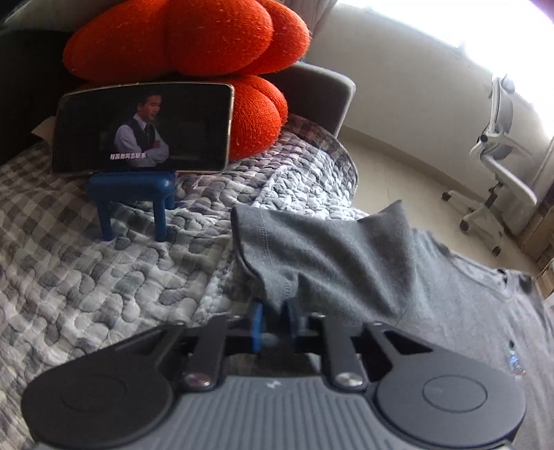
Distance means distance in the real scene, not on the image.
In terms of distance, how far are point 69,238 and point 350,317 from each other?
0.752 ft

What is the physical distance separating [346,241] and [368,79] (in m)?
1.799

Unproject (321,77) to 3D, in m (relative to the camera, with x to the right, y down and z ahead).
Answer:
(0.088, -0.301, 0.394)

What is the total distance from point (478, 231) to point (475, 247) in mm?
265

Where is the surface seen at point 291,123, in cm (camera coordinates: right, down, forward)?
(3.5, -22.7, 45.0)

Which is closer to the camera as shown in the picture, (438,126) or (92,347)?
(92,347)

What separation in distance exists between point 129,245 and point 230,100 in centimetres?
14.0

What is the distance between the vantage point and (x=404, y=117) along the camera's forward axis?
1534 mm

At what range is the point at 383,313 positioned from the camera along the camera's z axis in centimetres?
16.2

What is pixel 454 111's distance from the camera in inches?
52.94

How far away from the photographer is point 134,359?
65mm

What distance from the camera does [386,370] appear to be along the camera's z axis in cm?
6.7

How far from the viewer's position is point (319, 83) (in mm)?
400

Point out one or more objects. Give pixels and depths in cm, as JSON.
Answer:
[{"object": "quilted bed cover", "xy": [86, 277], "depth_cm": 15.8}, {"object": "grey T-shirt", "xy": [432, 283], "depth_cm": 21.3}]

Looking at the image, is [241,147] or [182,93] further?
[241,147]

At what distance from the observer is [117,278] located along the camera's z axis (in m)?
0.164

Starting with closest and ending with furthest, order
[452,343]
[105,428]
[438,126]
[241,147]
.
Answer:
[105,428] < [452,343] < [241,147] < [438,126]

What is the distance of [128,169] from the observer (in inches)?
6.69
